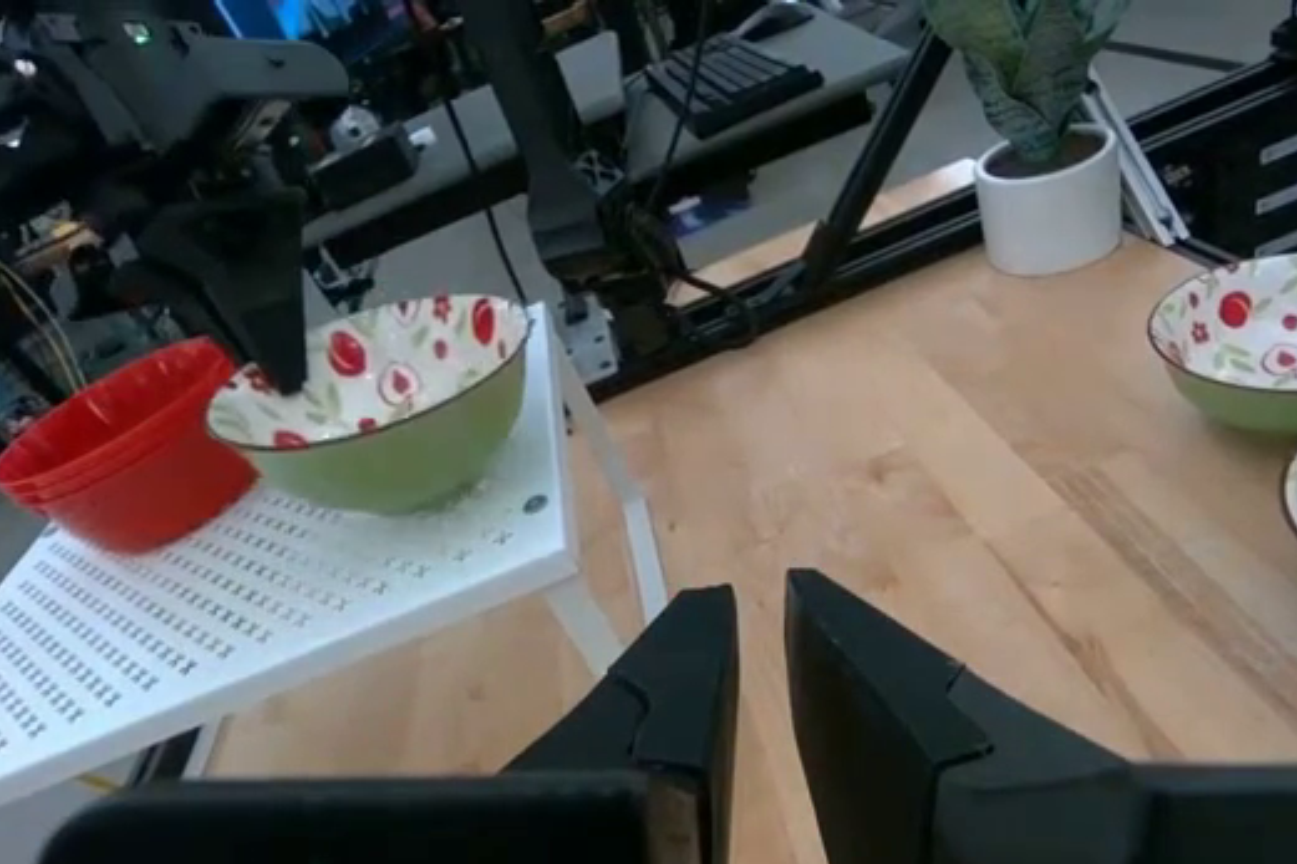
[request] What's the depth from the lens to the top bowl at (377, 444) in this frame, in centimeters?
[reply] Roughly 26.5 cm from the viewpoint.
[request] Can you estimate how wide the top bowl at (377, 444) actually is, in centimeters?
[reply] Just about 11.7 cm.
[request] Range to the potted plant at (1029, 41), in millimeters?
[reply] The potted plant at (1029, 41) sits about 507 mm away.
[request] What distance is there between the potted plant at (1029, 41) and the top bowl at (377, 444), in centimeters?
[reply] Best guess: 48.1 cm.
